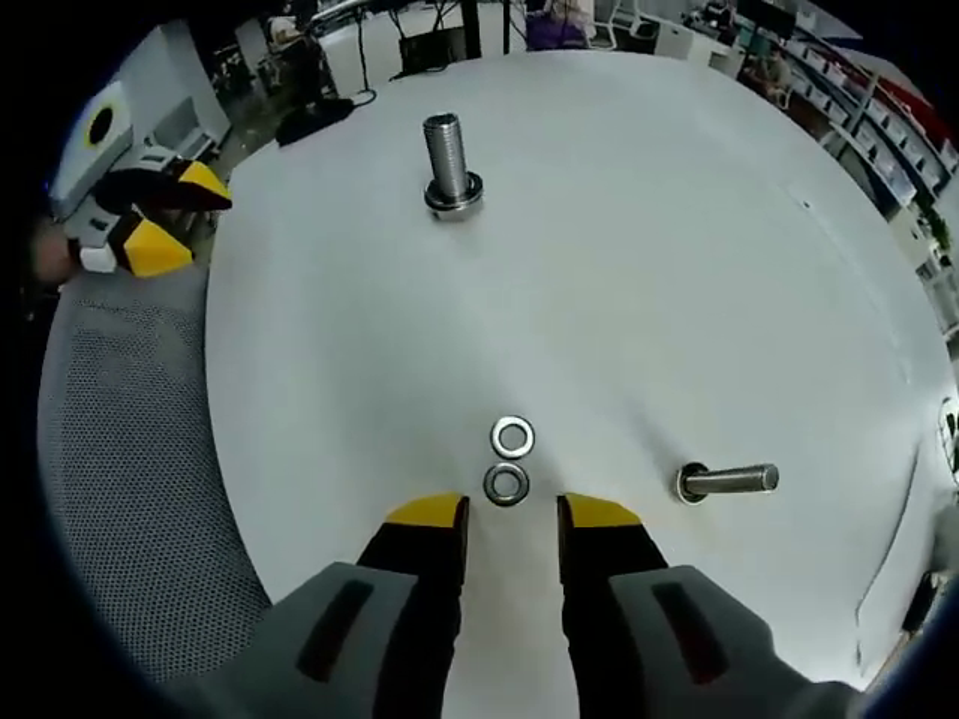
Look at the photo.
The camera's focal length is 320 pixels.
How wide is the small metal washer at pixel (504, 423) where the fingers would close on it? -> 1.9 centimeters
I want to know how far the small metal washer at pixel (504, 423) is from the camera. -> 13.9 centimeters
